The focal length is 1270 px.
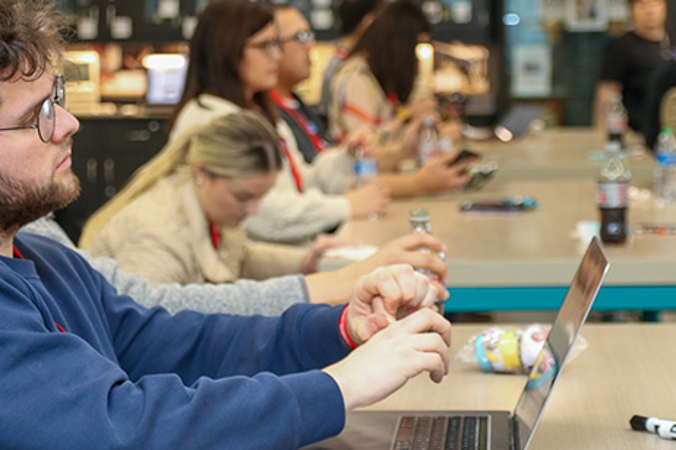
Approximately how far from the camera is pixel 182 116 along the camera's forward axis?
397 cm

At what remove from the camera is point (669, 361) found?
2.17 m

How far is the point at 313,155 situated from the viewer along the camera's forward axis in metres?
4.97

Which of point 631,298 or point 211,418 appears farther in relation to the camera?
point 631,298

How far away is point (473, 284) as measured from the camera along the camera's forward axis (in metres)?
3.07

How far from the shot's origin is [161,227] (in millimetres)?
3065

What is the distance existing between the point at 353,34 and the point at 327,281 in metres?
4.69

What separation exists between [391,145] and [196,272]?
2.32m

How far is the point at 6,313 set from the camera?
1.45 metres

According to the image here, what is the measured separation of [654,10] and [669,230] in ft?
15.8

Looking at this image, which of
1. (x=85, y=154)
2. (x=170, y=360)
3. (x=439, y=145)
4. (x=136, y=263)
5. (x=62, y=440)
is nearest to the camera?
(x=62, y=440)

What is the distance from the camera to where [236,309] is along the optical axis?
244cm

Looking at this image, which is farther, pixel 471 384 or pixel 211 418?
pixel 471 384

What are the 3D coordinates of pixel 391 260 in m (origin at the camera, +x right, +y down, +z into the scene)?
(0.09, 0.06, 2.22)

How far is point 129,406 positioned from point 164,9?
813cm

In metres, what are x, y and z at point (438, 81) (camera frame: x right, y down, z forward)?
(0.74, -1.06, 9.33)

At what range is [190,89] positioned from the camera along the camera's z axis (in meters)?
4.09

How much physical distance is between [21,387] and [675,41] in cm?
881

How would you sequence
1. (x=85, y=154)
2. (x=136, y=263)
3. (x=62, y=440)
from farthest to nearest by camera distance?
(x=85, y=154) > (x=136, y=263) > (x=62, y=440)

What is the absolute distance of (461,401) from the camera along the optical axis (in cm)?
198

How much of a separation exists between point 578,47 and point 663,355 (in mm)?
7279

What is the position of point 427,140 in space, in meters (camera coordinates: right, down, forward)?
(0.39, -0.36, 5.50)

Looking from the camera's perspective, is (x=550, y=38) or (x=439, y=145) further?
(x=550, y=38)
